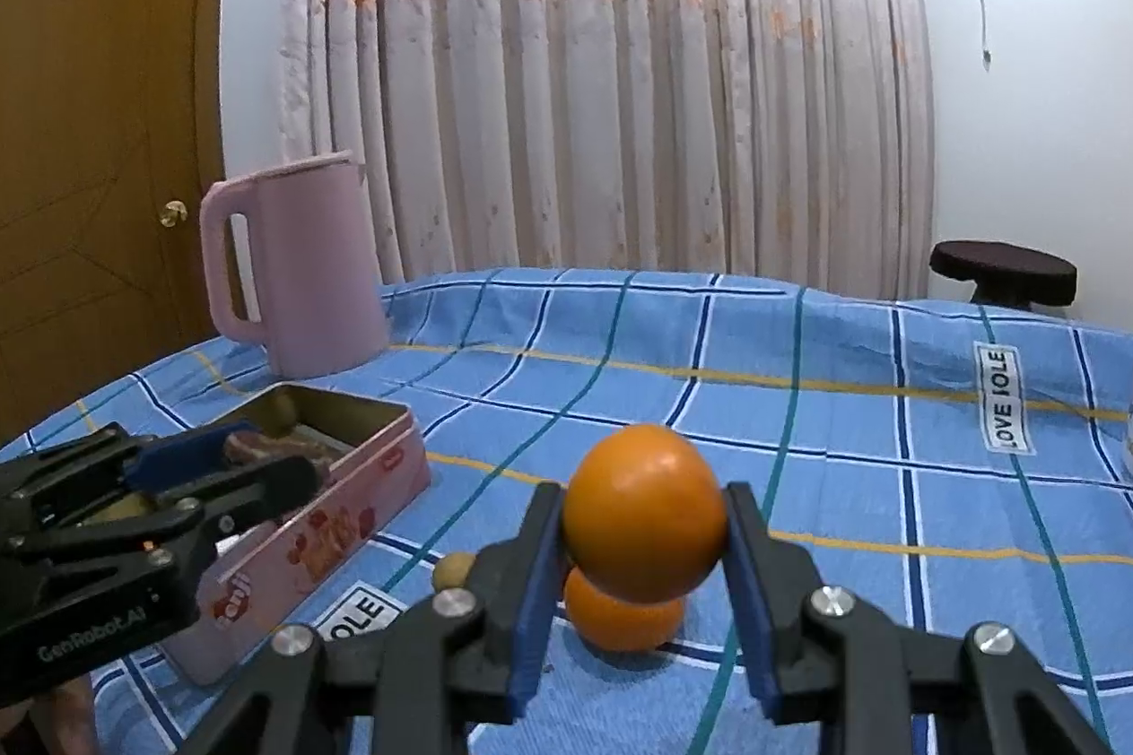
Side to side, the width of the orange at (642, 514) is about 3.3cm.
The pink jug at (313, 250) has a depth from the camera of 45.5cm.
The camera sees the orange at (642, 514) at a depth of 9.9cm.
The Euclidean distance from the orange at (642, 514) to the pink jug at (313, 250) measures 49.2cm.
